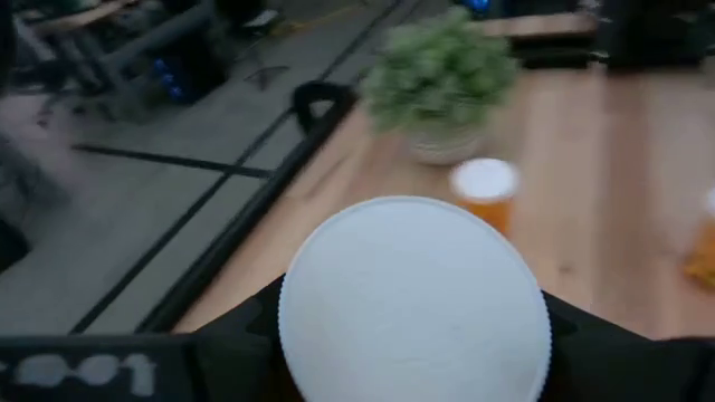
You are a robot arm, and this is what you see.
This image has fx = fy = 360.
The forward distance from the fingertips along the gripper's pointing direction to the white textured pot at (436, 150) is twenty-seven centimetres.
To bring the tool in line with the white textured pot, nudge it right.
